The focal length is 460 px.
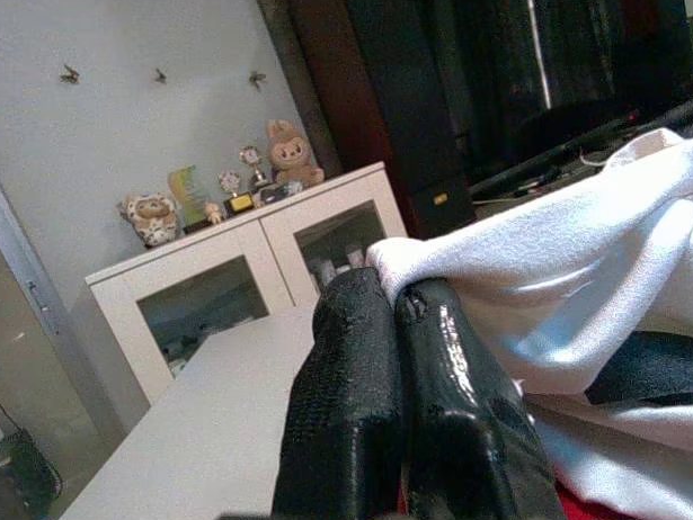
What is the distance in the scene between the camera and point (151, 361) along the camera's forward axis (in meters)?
0.95

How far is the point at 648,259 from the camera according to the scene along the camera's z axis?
0.10 meters

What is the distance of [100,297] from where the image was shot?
90.5cm

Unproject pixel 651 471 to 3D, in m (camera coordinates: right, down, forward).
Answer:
(0.082, 0.057, 0.120)

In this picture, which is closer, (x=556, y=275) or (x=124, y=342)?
(x=556, y=275)

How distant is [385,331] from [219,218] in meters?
1.25

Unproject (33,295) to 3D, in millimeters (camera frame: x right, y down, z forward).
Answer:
(-838, 95, 1213)

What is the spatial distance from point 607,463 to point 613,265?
0.06 meters

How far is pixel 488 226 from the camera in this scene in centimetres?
8.4

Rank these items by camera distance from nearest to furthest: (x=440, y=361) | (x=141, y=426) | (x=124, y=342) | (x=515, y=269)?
(x=440, y=361), (x=515, y=269), (x=141, y=426), (x=124, y=342)

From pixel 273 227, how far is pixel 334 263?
0.791ft

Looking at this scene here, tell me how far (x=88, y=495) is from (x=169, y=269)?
0.57 metres

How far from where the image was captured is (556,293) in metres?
0.09

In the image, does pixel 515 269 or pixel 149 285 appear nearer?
pixel 515 269

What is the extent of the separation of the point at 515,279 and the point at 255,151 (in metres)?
1.36

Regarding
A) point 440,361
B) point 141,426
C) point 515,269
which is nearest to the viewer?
point 440,361

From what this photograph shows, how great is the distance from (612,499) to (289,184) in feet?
3.47

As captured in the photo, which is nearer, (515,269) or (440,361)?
(440,361)

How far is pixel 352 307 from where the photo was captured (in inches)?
2.88

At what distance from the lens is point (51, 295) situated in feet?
4.00

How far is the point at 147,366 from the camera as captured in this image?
0.94 meters

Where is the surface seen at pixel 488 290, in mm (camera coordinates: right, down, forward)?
(27, 6, 87)

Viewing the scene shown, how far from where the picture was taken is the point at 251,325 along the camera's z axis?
82.8cm
